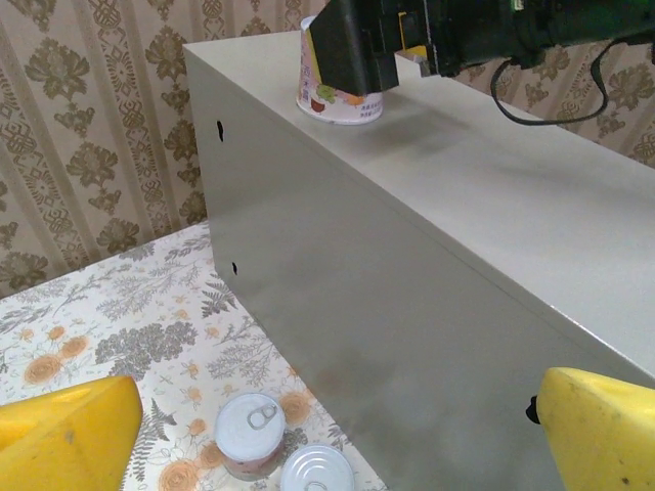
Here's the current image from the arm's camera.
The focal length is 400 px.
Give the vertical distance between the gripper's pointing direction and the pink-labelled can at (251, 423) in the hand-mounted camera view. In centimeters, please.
The pink-labelled can at (251, 423) is 28.4 centimetres down.

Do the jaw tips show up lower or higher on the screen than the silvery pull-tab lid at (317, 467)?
The jaw tips are higher in the image.

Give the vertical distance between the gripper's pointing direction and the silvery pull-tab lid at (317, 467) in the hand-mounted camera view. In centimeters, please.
The silvery pull-tab lid at (317, 467) is 30.1 centimetres down.

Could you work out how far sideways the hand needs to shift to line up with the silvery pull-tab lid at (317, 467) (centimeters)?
Estimate: 1.6 centimetres to the left.

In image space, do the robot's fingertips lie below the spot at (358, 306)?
Yes.

